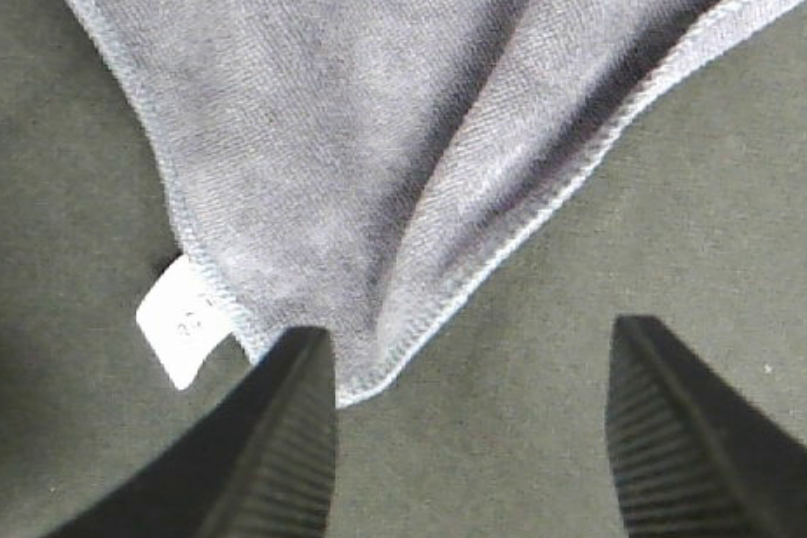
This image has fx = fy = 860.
Q: Which way to the tag seen at x=180, y=324 from the tool tip, left or right?
A: left
Q: Project the fingertip-to-tag seen at x=180, y=324 vector onto the approach axis: how long is it? Round it.
A: 9 cm
